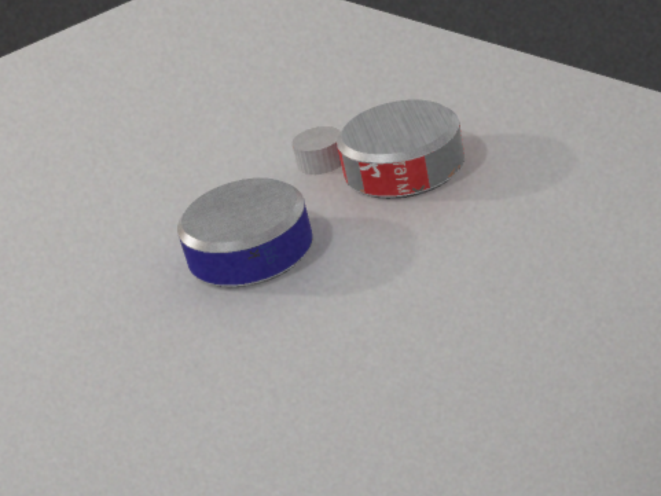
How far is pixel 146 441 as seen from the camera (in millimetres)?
596

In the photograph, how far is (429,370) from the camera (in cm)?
60.1

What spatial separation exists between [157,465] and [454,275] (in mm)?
212

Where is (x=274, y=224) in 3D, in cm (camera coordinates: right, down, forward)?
(-3.5, -1.5, 69.0)

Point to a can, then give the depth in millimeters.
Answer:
(400, 149), 739 millimeters

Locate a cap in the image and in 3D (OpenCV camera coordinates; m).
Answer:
(316, 150), at (-0.010, -0.070, 0.794)

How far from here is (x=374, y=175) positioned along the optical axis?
2.444 feet

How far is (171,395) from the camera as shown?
2.052 feet

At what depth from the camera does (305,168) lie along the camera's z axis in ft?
2.65

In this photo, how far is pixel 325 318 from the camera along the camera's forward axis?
25.91 inches

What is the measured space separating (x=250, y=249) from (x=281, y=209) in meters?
0.04

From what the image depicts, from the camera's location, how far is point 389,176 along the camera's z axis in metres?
0.74

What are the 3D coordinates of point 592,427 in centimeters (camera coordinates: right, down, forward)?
(12.6, 8.6, 54.3)

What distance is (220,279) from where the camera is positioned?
0.70m
